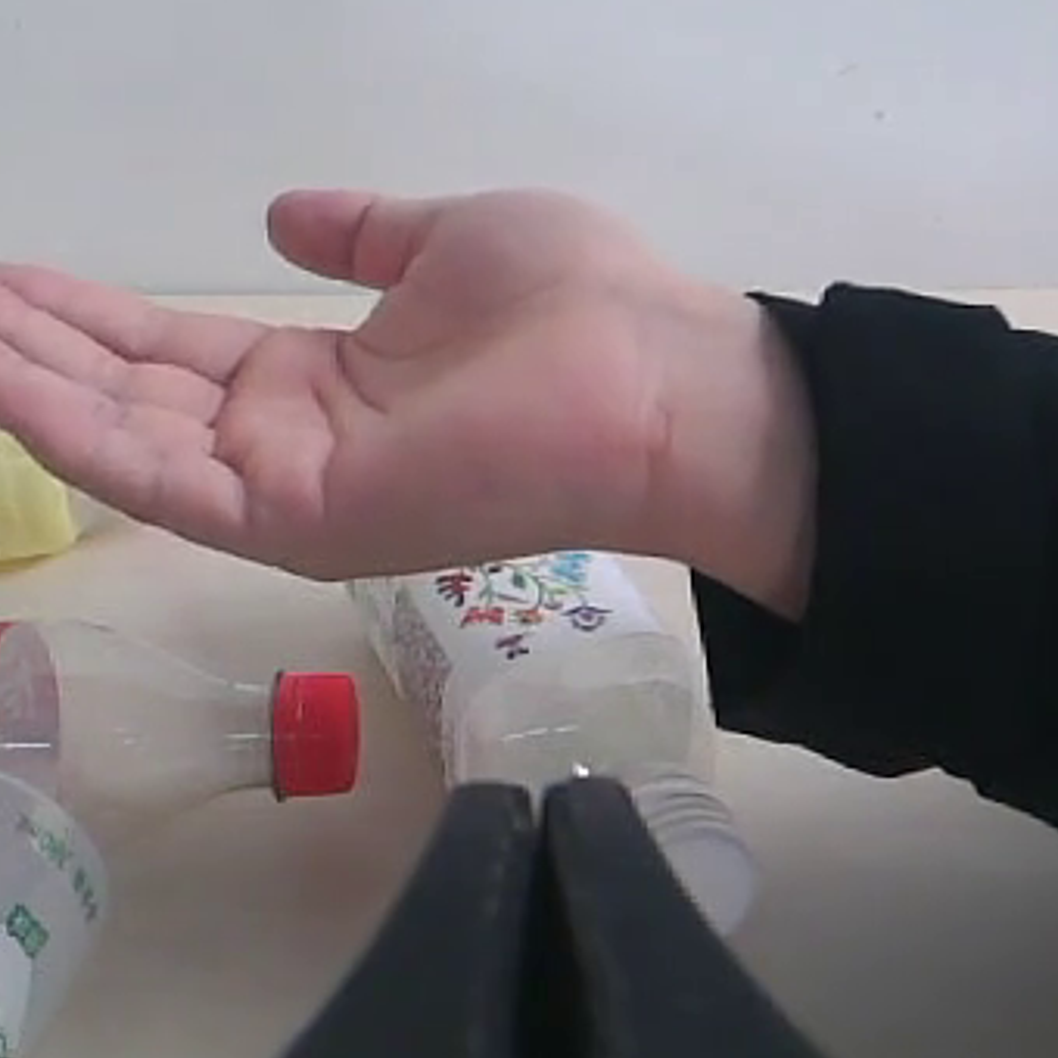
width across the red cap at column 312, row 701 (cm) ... 2.0
